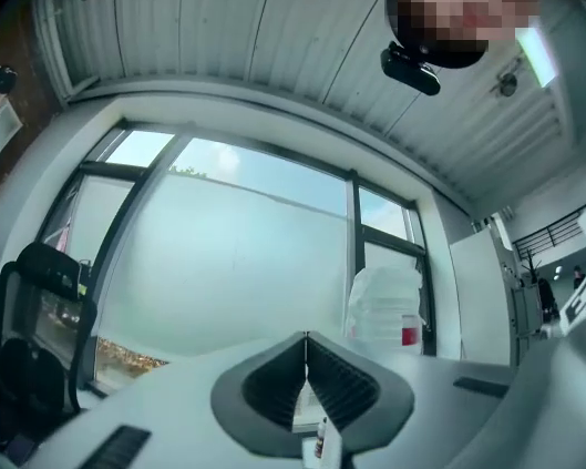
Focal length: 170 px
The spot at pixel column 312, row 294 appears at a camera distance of 41.3 in.
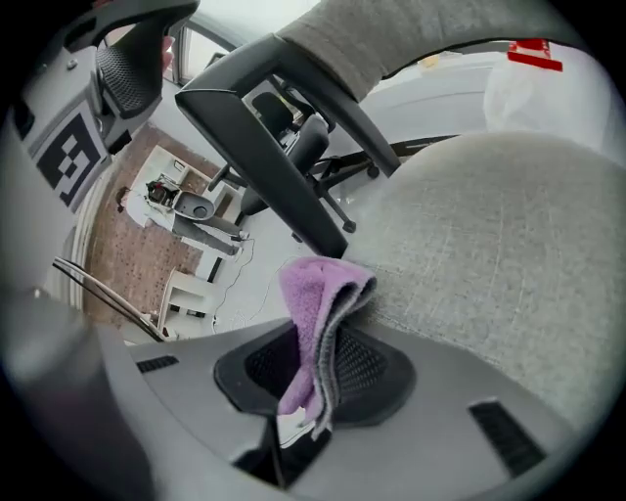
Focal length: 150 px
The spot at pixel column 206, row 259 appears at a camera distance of 77.2 in.
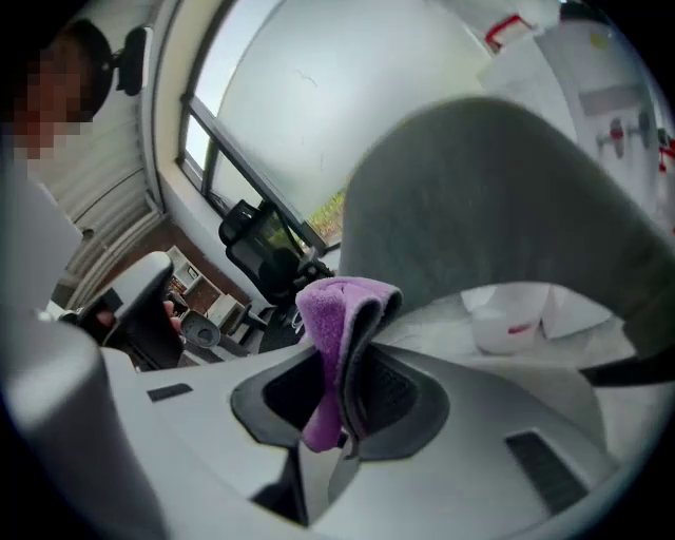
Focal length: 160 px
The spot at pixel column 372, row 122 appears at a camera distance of 25.6 in.
